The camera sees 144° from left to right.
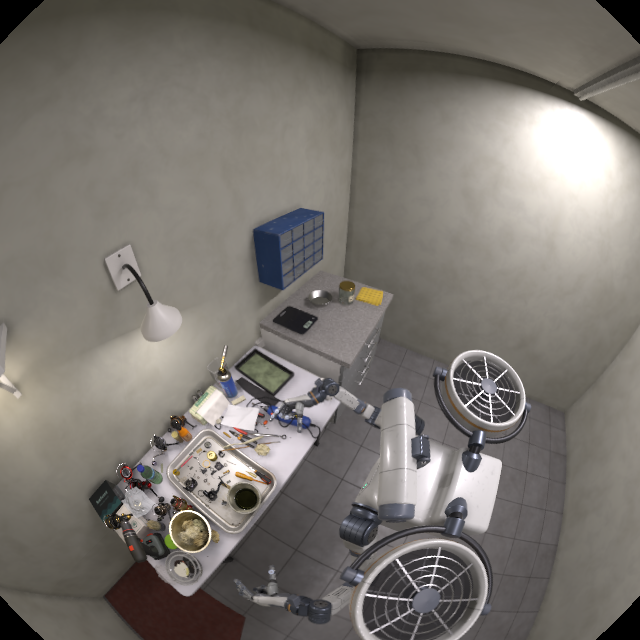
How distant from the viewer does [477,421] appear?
545 millimetres

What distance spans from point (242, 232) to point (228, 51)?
0.818 meters

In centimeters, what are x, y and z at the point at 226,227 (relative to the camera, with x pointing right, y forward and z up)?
(-39.3, 97.3, 38.9)

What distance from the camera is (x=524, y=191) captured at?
3.745 feet

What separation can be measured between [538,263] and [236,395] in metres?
2.161

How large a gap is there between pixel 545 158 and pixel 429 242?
1119mm

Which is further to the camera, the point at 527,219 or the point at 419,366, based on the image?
the point at 419,366

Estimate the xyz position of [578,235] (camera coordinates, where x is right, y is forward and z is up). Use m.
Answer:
(1.785, 1.031, 0.583)

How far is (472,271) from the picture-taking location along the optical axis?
5.538 feet

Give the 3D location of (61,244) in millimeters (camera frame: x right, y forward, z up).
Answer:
(-707, 414, 206)

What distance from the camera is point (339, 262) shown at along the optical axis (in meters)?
2.178

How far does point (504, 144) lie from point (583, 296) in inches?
50.10

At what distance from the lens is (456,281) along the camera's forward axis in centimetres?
181.0

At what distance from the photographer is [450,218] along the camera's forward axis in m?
1.563

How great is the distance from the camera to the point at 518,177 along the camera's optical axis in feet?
3.656

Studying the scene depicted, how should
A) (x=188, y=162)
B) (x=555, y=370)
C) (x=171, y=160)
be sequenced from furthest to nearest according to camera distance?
(x=555, y=370) > (x=188, y=162) > (x=171, y=160)

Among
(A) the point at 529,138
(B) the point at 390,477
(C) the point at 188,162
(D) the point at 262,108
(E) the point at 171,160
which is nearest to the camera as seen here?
(B) the point at 390,477

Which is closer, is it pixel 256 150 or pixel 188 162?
pixel 188 162

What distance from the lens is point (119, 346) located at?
69.8cm

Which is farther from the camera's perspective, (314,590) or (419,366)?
(419,366)

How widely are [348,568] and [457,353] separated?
7.359 feet

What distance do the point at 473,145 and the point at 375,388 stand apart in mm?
2044

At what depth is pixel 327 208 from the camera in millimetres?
1649
